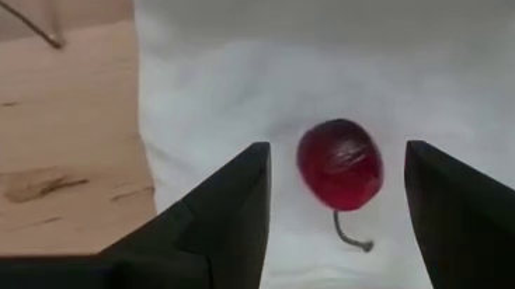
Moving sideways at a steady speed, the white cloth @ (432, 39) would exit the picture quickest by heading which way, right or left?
Right
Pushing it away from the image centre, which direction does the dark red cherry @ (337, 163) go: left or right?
Right
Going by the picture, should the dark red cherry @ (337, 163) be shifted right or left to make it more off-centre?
Right
